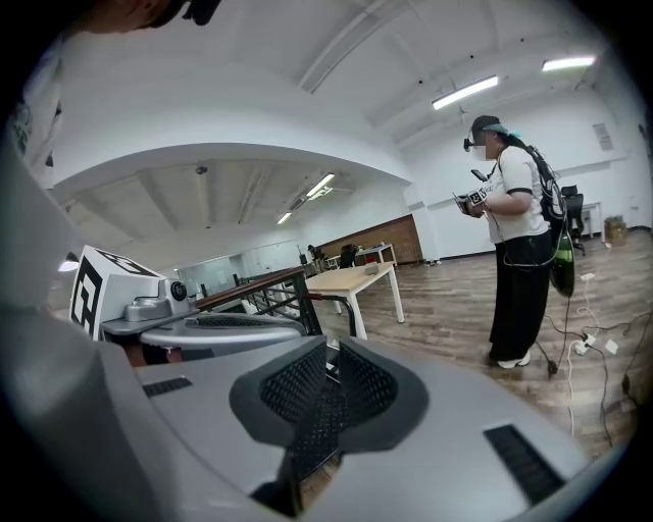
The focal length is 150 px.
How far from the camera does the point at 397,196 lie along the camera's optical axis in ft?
13.228

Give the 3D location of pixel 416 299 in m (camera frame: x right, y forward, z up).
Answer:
(1.378, 2.172, -0.598)

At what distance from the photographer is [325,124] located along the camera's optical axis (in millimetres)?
1680

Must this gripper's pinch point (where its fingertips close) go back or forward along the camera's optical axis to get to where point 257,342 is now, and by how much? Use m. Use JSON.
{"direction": "back", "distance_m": 0.020}

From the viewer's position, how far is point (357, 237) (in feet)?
18.243

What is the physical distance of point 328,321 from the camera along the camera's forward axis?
2.431 meters

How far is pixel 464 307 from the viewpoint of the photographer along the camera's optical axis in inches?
57.49

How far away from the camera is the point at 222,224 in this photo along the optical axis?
18.185 feet

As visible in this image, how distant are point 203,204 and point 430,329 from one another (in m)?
5.966

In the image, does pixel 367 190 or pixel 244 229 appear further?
pixel 244 229

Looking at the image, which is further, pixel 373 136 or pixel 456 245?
pixel 456 245

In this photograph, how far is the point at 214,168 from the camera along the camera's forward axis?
264.9 cm

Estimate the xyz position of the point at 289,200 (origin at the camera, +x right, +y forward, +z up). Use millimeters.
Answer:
(-1498, 5527, 2318)

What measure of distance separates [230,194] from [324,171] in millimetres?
2903

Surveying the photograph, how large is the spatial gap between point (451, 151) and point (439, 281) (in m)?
3.073

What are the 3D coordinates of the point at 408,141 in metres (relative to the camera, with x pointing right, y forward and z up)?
(2.001, 3.005, 3.004)

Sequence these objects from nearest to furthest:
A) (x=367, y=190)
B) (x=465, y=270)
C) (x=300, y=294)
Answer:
(x=300, y=294) → (x=465, y=270) → (x=367, y=190)

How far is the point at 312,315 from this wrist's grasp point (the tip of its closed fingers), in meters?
1.291

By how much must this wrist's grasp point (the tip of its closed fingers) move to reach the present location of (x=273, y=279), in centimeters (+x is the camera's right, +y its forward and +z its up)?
(-41.4, 103.5, -9.3)

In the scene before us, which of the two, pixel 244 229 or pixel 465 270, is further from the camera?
pixel 244 229

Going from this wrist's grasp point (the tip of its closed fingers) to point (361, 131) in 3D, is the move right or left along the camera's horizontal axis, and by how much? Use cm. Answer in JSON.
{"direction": "right", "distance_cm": 60.3}

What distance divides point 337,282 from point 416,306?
4.366 ft

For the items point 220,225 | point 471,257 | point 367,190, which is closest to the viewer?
point 471,257

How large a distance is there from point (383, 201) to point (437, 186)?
1.633 meters

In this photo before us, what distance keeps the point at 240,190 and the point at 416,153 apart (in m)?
4.995

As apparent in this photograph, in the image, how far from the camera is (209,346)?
7.4 cm

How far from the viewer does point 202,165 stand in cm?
176.9
